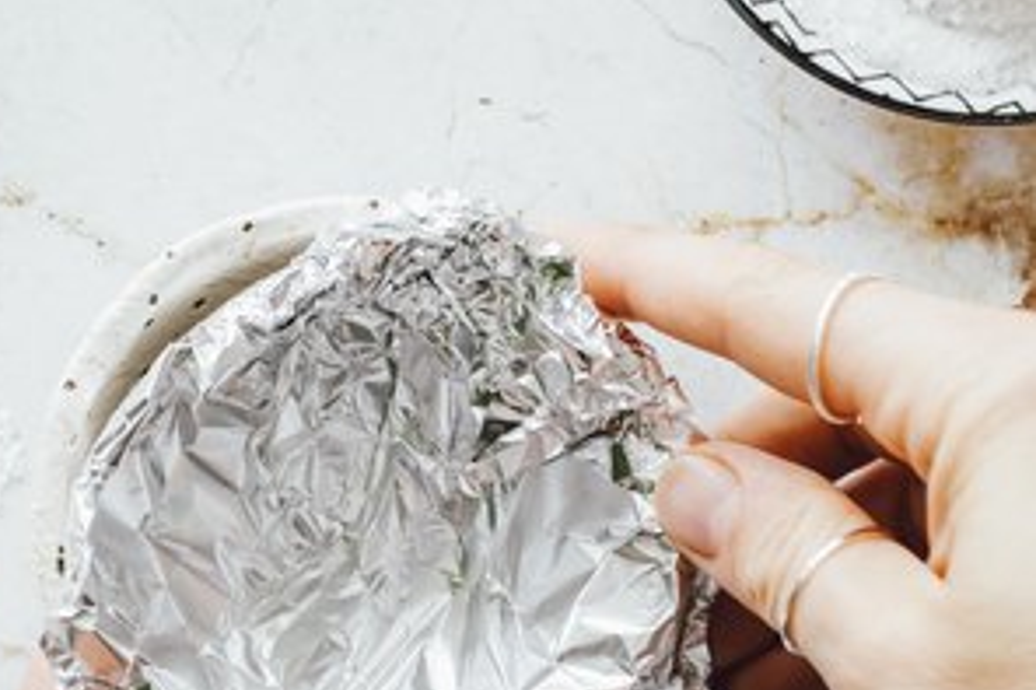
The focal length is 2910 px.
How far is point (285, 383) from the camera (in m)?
0.38
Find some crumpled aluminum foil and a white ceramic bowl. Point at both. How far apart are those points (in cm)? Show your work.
Crumpled aluminum foil: at (404, 569), depth ≈ 39.3 cm
White ceramic bowl: at (148, 337), depth ≈ 37.6 cm
Gap in the image plane ≈ 4.5 cm
Depth gap = 39.3 - 37.6 = 1.7 cm
Straight-line distance = √(gap in the image plane² + depth gap²) = √(4.5² + 1.7²) = 4.8 cm
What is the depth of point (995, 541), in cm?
33.0
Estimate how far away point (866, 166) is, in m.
0.41
